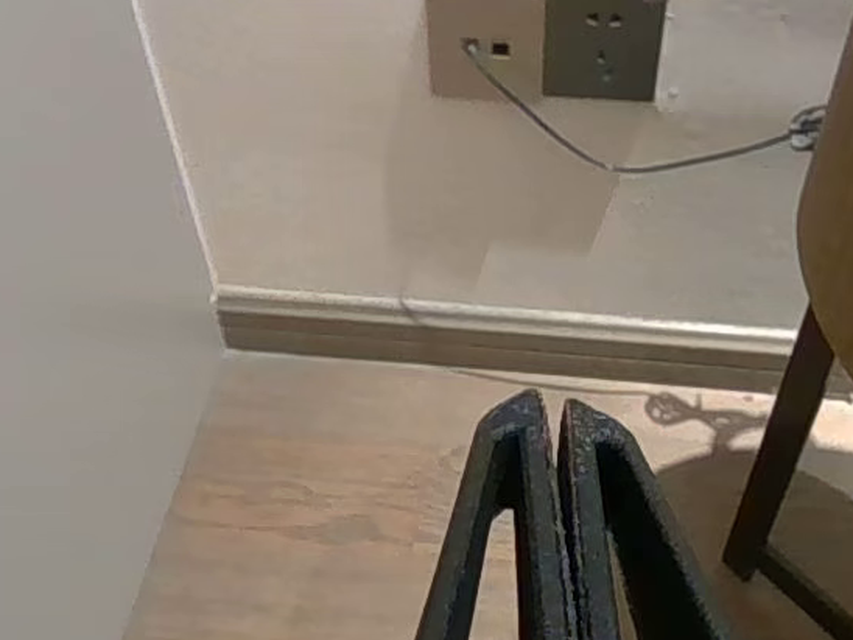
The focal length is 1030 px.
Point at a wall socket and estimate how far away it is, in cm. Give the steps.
Pixel: (603, 17)
Edge pixels: (543, 38), (660, 44)
Apparent size = √((660 - 543)² + (44 - 38)²) = 117 px
Actual size ≈ 9.1 cm
Distance = focal length × actual size / apparent size = 1030 × 9.1 / 117 = 80.1 cm
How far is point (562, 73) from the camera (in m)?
0.819
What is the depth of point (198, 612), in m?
0.966
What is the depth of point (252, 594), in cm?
97.4
